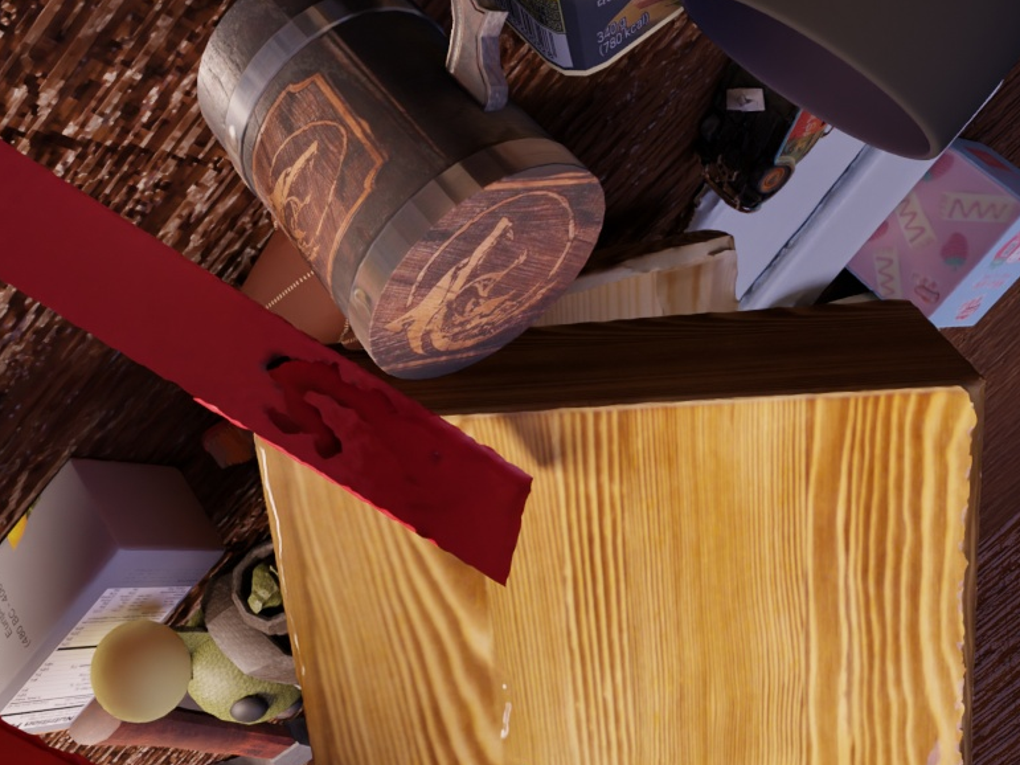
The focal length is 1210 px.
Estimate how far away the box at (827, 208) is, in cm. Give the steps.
Edges: (736, 258), (936, 159)
True span ≈ 12.2 cm
Apparent span = √((936 − 736)² + (258 − 159)²) = 223 px
Depth = focal length × true span / apparent span = 1210 × 12.2 / 223 = 66.2 cm
